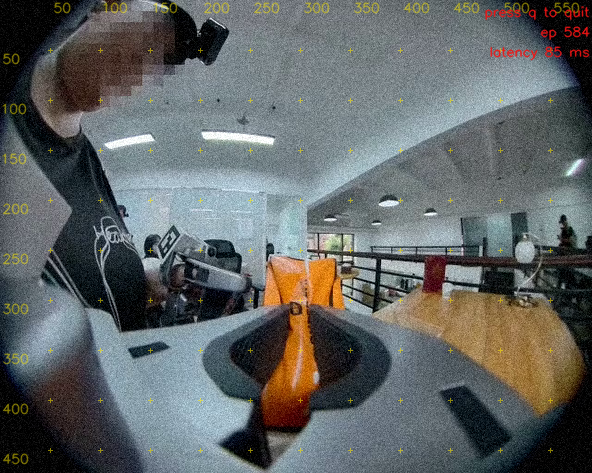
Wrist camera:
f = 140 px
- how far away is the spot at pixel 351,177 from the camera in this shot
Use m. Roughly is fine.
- 2.2 m.
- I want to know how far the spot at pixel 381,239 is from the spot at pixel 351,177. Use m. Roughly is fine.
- roughly 6.3 m
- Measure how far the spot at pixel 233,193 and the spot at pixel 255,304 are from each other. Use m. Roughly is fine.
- About 2.8 m.
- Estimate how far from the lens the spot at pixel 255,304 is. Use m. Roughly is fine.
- It's about 1.2 m away.
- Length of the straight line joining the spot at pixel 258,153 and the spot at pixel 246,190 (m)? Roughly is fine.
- I'd say 1.0 m.
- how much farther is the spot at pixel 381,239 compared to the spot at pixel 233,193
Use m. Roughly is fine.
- Estimated 4.0 m.
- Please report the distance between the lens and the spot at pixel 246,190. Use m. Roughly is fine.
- That's 3.2 m.
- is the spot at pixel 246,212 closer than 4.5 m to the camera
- Yes.
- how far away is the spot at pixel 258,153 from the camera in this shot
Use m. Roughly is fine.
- It's roughly 3.2 m from the lens.
